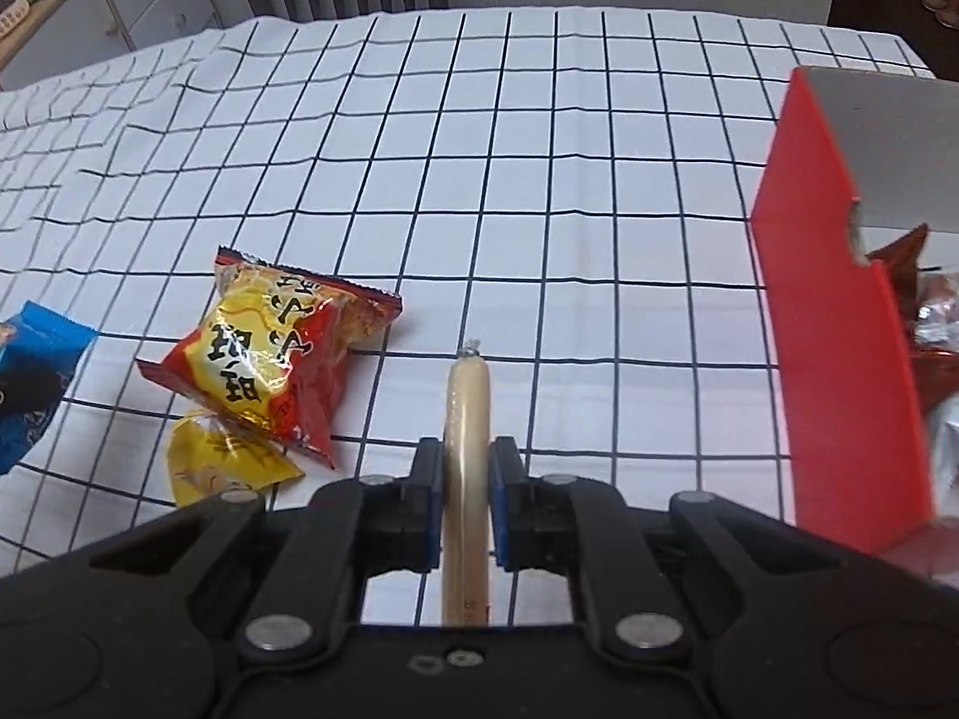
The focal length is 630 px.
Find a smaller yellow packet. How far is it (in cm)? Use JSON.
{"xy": [210, 459], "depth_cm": 24.5}
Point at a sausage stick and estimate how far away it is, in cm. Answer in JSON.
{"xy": [468, 383], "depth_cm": 13.7}
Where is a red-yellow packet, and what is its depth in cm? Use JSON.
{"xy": [266, 360], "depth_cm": 24.9}
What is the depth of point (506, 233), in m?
0.34
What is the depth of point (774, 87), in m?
0.39
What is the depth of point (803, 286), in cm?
24.5
